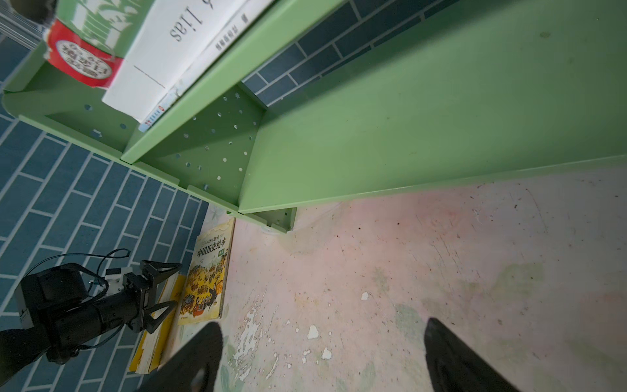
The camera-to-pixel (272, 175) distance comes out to 12.7 inches.
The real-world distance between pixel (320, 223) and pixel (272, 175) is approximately 5.2 inches.
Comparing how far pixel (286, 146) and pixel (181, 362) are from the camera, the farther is pixel (286, 146).
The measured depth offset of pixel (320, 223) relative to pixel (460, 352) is 13.2 inches.
